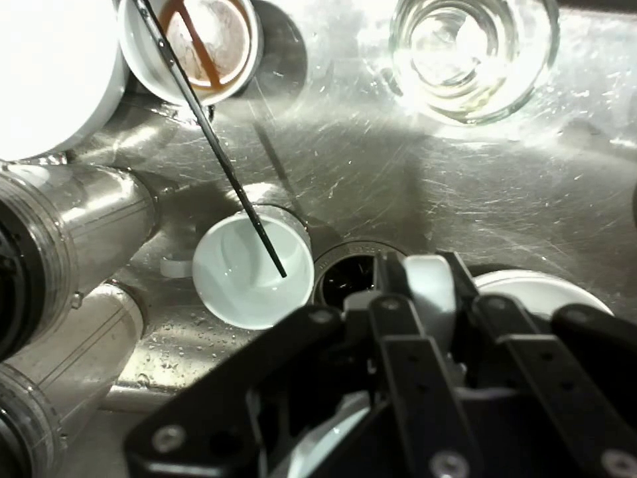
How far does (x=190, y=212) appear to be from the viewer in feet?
1.371

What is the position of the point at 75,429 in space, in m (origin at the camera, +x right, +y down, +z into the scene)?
(-0.150, 0.117, 0.304)

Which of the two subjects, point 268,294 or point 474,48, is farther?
point 268,294

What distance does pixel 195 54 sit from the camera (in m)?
0.355

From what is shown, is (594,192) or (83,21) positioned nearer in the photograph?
(83,21)

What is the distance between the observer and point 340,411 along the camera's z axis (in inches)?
4.82

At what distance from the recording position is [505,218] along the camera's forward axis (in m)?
0.400

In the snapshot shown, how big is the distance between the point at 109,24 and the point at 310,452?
297mm

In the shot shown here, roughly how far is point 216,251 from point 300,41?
0.566ft

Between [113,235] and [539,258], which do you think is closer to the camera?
[113,235]

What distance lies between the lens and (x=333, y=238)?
0.419 metres

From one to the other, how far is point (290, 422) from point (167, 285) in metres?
0.352

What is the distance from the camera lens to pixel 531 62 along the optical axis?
0.890ft

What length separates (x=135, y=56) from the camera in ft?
1.048

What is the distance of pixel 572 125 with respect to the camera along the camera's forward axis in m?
0.374

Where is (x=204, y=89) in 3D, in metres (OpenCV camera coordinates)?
(-0.082, -0.107, 0.351)

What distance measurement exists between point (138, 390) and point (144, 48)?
0.981ft
